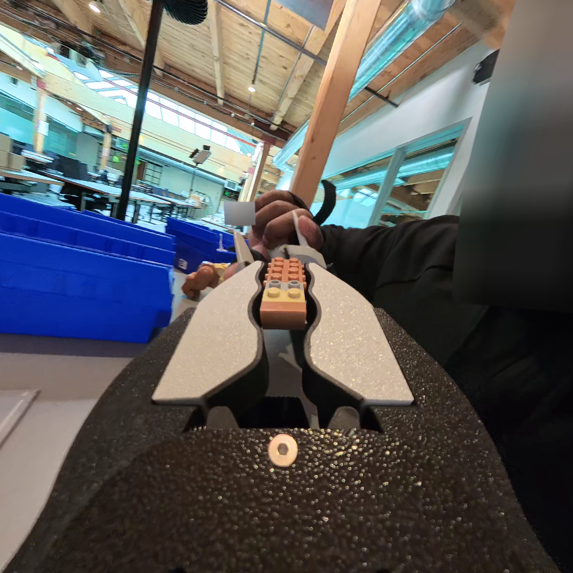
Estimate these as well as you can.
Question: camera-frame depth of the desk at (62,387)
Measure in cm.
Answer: around 19.9 cm

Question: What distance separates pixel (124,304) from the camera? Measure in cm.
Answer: around 26.0 cm

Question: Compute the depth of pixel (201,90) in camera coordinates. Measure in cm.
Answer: around 469.0 cm

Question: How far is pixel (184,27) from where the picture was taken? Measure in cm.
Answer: around 363.2 cm

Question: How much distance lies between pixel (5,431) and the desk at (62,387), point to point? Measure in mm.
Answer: around 45 mm

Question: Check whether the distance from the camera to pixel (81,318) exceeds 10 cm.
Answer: yes

